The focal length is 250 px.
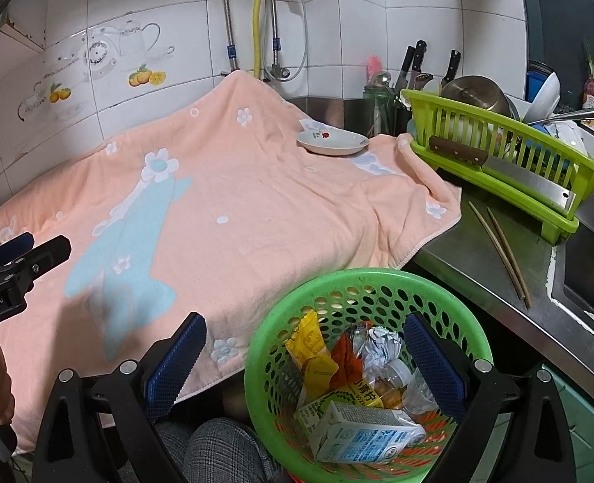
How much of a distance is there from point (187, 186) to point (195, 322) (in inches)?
18.02

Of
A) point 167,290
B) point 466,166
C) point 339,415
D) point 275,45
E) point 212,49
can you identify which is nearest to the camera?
point 339,415

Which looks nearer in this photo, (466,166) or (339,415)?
(339,415)

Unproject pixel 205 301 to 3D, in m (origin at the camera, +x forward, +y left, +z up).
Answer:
(0.253, 0.098, -0.064)

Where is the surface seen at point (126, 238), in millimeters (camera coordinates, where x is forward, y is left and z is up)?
(359, 291, 7)

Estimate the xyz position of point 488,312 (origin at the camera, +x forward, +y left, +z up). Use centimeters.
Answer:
(24.1, -24.1, -8.9)

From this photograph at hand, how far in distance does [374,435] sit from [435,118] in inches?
20.43

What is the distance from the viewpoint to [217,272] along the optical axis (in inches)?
11.27

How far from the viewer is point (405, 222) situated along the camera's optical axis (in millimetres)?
330

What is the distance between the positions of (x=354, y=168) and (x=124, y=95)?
59.4 cm

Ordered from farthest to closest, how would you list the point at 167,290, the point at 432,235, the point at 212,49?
the point at 212,49, the point at 432,235, the point at 167,290

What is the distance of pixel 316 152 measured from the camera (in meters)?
0.563

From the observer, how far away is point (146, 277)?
0.937 feet

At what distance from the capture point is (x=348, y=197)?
367mm

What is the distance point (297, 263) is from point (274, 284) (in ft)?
0.118

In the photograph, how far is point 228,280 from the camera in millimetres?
275

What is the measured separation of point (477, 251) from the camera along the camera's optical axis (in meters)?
0.288

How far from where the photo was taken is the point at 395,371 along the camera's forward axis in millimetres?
269

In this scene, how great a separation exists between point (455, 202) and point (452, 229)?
4.9 centimetres

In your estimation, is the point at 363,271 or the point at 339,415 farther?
the point at 363,271

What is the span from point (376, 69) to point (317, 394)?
2.653ft

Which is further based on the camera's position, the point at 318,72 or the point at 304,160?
the point at 318,72

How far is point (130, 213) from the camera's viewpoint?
42.7 centimetres
